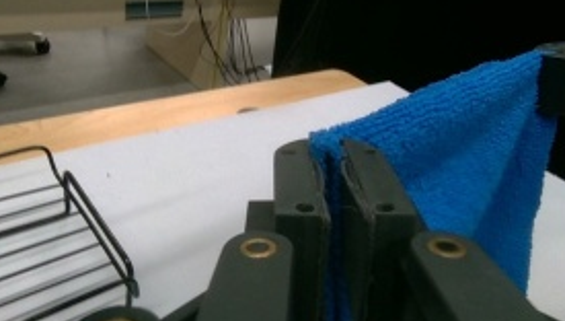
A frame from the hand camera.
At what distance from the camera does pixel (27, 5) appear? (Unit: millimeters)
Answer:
about 1261 mm
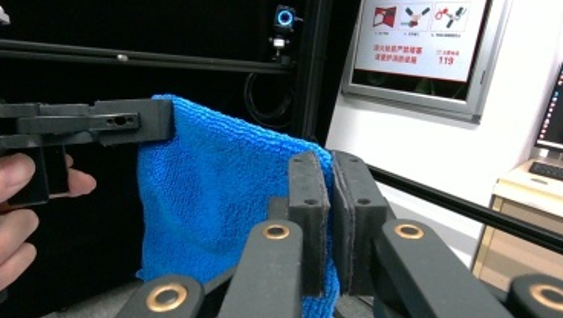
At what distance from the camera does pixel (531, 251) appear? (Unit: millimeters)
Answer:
about 1119 mm
